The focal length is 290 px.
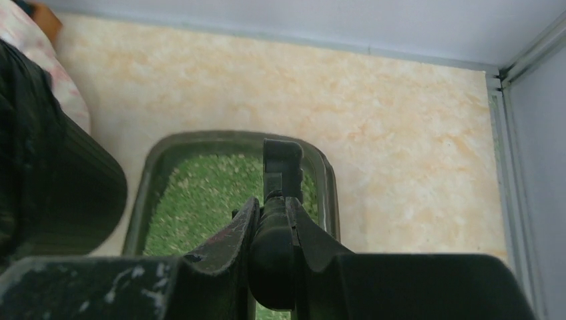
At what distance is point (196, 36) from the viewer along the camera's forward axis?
55.3cm

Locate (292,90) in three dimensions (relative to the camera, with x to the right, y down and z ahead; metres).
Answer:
(0.017, -0.127, 0.513)

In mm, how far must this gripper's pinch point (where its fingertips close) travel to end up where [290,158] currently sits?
48

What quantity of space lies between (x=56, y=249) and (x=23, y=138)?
0.161 meters

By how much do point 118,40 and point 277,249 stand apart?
2.004ft

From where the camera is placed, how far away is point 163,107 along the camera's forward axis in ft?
1.620

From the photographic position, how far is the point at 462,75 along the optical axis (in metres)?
0.536

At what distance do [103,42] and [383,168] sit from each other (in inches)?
22.07

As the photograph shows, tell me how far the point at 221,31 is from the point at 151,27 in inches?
5.43

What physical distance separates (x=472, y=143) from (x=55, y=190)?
57.8cm

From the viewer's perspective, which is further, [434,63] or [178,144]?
[434,63]

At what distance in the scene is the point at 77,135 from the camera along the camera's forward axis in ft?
1.012

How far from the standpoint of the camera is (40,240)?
0.274 m

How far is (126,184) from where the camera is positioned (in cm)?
43.9

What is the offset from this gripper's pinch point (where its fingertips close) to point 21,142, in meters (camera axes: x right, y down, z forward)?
(-0.196, -0.035, 0.069)

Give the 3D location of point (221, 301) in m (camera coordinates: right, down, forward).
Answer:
(-0.011, 0.025, 0.052)

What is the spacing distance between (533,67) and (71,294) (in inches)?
27.80

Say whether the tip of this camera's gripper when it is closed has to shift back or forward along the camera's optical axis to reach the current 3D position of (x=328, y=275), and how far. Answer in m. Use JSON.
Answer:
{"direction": "back", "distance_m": 0.108}

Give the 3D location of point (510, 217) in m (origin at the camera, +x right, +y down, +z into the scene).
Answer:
(0.357, 0.087, 0.448)

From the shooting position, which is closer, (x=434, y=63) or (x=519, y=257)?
(x=519, y=257)

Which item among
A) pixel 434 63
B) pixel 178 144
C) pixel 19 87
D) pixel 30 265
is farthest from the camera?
pixel 434 63

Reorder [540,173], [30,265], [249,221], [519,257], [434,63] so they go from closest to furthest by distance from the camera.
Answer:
[30,265] → [249,221] → [519,257] → [540,173] → [434,63]

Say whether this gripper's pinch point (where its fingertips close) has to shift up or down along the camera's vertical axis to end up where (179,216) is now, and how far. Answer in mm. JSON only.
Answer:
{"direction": "down", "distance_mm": 55}

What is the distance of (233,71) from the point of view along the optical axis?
52.5 cm

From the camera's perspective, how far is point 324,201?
335mm

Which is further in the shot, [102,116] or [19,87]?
[102,116]

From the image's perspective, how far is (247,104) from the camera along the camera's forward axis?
500 millimetres
